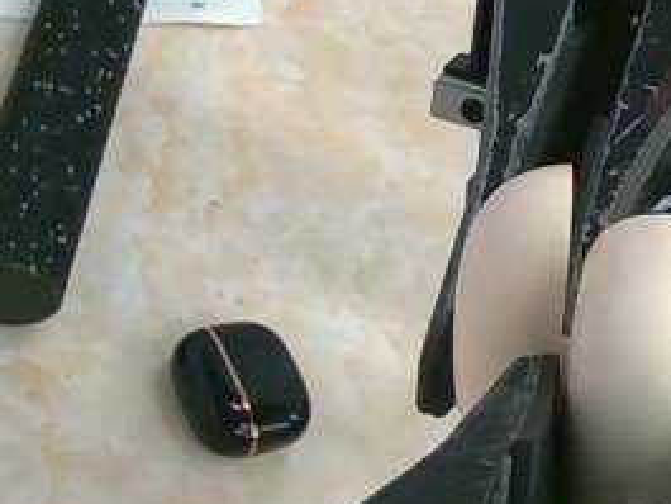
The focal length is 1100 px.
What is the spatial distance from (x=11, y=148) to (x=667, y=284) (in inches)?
14.01

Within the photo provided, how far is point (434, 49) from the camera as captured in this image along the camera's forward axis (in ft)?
2.108

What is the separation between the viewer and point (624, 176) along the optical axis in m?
0.170

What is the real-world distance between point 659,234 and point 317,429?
1.098ft

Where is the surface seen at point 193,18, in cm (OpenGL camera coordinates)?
(-6.5, 11.4, -57.4)

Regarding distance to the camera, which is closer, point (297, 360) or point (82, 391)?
point (82, 391)

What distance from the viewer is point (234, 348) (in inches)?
17.13

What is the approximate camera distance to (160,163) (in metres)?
0.511

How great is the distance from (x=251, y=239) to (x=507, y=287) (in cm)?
35.9

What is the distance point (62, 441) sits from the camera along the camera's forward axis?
41.4cm

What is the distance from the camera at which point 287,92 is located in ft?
1.869

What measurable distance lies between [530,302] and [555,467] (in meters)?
0.029

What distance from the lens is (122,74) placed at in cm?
49.4

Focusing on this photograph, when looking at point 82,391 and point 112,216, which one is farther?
point 112,216

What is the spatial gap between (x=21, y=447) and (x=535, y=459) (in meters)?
0.325

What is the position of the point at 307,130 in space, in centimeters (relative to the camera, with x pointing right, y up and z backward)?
(-1.1, 5.9, -56.1)

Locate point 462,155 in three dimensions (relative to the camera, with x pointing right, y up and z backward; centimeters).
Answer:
(6.8, 5.2, -59.3)

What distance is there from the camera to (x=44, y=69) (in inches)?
18.56

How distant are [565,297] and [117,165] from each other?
37.6 centimetres

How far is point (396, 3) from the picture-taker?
656 mm
